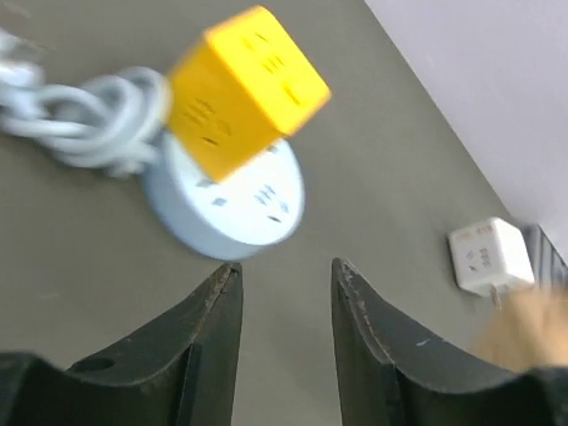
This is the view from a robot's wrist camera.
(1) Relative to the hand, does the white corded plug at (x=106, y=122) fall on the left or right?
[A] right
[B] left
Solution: B
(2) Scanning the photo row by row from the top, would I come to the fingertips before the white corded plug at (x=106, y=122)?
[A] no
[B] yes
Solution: A
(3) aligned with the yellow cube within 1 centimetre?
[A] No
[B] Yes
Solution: A
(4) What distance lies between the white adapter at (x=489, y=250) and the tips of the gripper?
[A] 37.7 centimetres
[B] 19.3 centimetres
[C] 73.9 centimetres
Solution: A
